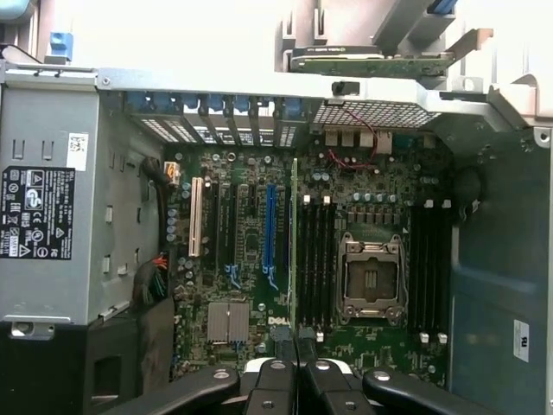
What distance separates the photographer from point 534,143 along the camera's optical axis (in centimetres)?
24.7

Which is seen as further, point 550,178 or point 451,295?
point 451,295

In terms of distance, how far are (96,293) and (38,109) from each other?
0.447 ft

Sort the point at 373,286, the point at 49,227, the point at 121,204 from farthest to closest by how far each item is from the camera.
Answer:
the point at 373,286 → the point at 121,204 → the point at 49,227

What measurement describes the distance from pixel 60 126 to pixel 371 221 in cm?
30.6

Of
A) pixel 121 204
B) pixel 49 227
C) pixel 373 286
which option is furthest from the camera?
pixel 373 286

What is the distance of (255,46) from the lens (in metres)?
0.40

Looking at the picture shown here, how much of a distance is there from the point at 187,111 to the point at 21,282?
17.2 centimetres

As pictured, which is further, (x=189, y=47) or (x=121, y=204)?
(x=189, y=47)

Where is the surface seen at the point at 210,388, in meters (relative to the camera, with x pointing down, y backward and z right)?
(0.043, -0.082, -0.016)

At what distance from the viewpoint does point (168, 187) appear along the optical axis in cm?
37.8

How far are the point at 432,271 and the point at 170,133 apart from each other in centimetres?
32.0

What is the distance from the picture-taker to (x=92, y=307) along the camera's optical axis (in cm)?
24.0

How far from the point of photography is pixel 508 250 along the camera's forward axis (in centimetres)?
29.4

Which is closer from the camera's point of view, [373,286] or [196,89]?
[196,89]

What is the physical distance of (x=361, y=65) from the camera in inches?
13.22

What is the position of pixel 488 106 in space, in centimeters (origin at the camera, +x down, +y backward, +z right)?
(-7.9, -25.5, 16.1)

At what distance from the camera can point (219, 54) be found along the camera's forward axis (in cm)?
40.3

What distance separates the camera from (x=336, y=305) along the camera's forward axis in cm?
38.0

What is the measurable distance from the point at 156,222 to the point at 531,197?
350 millimetres

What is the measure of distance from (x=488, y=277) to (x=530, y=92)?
170 mm

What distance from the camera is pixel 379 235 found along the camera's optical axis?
385mm

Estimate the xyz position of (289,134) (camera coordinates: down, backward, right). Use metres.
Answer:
(-0.073, -0.322, 0.013)
